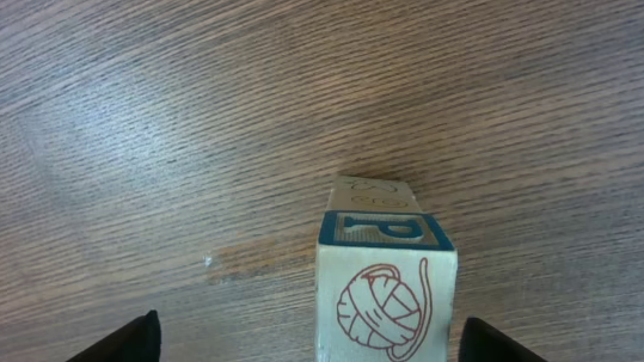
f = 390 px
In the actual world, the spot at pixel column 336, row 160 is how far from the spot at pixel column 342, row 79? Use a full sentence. The actual distance between the spot at pixel column 336, row 160 and the spot at pixel column 342, row 79 is close to 3.4 centimetres.
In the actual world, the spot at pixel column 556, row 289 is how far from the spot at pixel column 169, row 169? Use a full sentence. The actual distance between the spot at pixel column 556, row 289 and the spot at pixel column 169, row 169 is close to 18.1 centimetres.
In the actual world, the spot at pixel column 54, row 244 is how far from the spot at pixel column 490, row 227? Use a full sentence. The actual distance between the spot at pixel column 54, row 244 and the spot at pixel column 490, row 227 is close to 21.0 centimetres.
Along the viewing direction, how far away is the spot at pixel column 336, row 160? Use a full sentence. The depth of the spot at pixel column 336, row 160 is 16.9 centimetres.
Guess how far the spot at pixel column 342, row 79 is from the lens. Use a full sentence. Measured from the camera, the spot at pixel column 342, row 79 is 16.2 centimetres away.
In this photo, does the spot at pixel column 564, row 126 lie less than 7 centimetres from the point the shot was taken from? no
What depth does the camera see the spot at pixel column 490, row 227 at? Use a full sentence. The camera's distance to the spot at pixel column 490, row 227 comes out to 16.7 centimetres.
